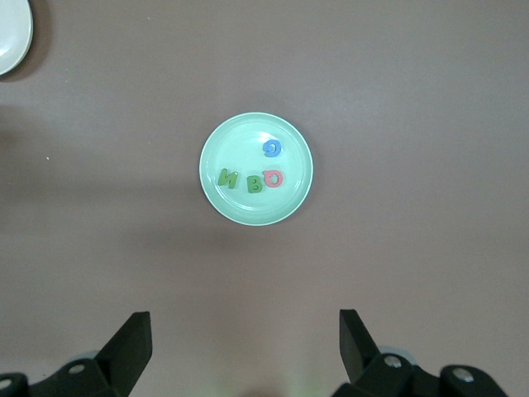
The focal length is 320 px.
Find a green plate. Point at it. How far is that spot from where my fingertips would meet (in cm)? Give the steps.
Where the fingertips would meet: pixel (245, 316), depth ≈ 16.4 cm
Green plate: pixel (257, 211), depth ≈ 58.6 cm
Forward = object depth - fingertip depth = 58.6 - 16.4 = 42.2 cm
Right of the fingertips ≈ -0.5 cm
Down from the fingertips ≈ -3.9 cm
Straight-line distance = √(forward² + right² + down²) = √(42.2² + (-0.5)² + (-3.9)²) = 42.4 cm
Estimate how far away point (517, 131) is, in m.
0.56
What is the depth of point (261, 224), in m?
0.57
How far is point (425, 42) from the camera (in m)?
0.53
